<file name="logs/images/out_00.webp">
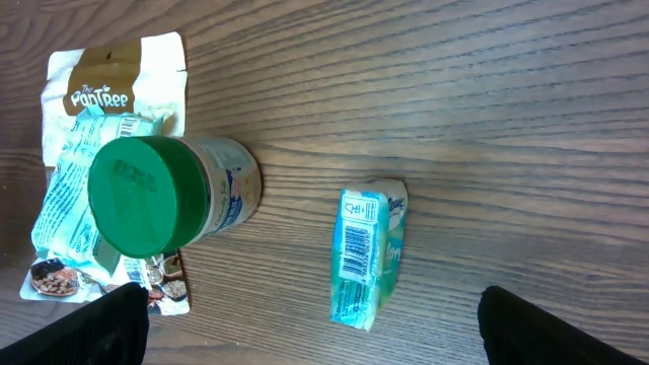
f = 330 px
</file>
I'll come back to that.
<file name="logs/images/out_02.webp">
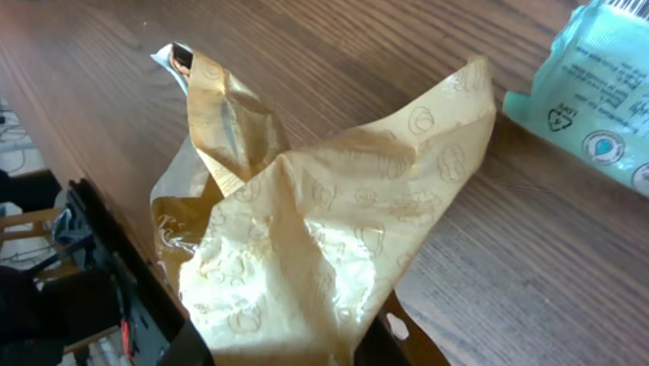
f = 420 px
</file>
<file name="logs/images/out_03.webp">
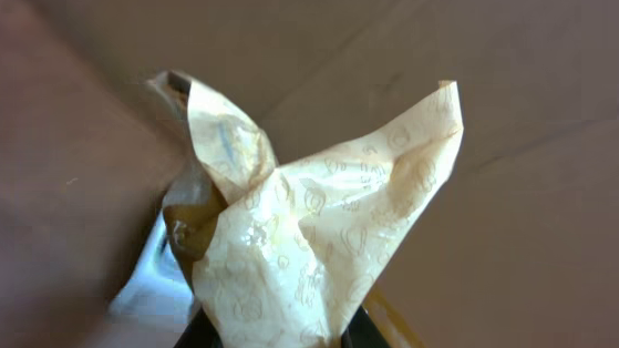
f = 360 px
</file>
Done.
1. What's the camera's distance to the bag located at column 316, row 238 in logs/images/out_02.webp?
8.0 centimeters.
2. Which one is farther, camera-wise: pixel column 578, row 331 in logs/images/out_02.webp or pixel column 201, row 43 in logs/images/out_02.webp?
Pixel column 201, row 43 in logs/images/out_02.webp.
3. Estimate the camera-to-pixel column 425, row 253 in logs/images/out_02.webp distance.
23.5 centimeters.
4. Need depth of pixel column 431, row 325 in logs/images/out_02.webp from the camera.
24.0 centimeters.
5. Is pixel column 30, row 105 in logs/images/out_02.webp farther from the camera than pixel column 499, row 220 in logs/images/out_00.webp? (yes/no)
Yes.
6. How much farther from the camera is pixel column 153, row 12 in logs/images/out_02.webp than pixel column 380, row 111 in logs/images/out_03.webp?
5.5 centimeters.
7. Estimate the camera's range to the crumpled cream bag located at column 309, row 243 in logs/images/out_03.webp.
7.8 centimeters.
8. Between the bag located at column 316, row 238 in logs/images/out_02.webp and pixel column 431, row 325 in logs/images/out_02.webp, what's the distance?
18.4 centimeters.
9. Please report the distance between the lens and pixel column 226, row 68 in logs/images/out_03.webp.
34.5 centimeters.
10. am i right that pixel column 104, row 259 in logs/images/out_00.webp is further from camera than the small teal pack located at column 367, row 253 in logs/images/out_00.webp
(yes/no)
Yes.
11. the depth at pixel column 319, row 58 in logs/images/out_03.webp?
29.9 centimeters.
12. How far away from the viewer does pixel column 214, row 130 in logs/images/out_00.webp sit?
25.1 centimeters.
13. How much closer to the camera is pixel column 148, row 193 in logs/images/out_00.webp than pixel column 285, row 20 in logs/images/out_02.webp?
10.0 centimeters.
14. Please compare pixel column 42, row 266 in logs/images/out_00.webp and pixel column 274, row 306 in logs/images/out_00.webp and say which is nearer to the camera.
Pixel column 274, row 306 in logs/images/out_00.webp.
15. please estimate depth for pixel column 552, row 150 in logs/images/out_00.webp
17.5 centimeters.
